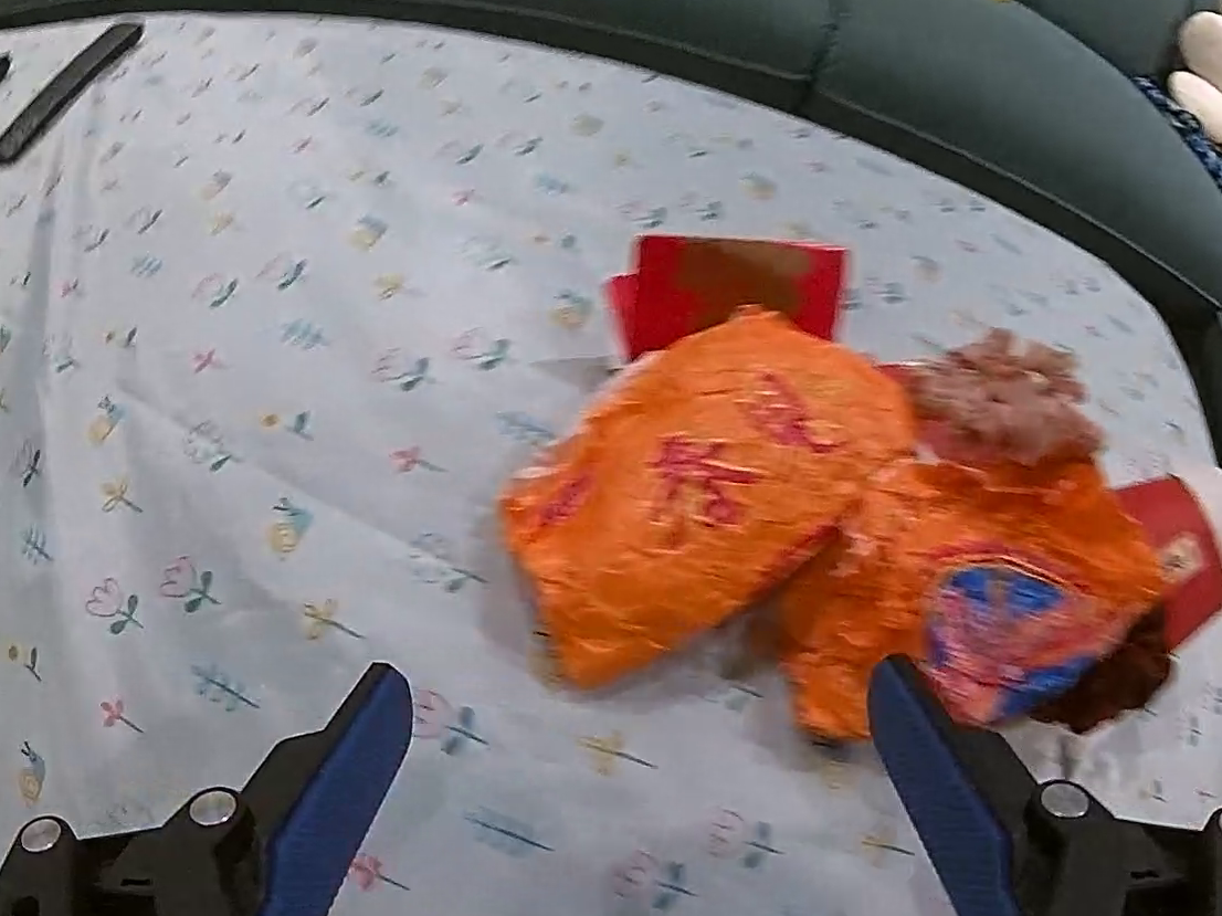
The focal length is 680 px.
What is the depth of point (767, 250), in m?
0.24
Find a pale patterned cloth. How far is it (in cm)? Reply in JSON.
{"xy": [137, 441], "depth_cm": 20.4}
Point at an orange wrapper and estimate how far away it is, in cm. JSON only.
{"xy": [720, 461], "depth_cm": 19.9}
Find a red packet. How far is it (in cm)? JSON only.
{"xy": [684, 286], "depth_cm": 23.9}
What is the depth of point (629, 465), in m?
0.20
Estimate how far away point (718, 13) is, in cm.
61.3
